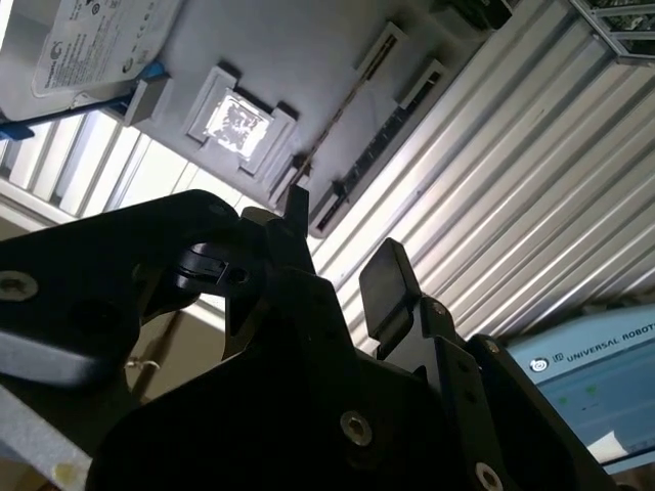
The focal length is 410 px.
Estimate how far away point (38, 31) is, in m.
0.150
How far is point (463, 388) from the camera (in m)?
0.083
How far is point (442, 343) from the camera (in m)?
0.097
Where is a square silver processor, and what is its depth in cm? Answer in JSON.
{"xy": [237, 127], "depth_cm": 28.0}
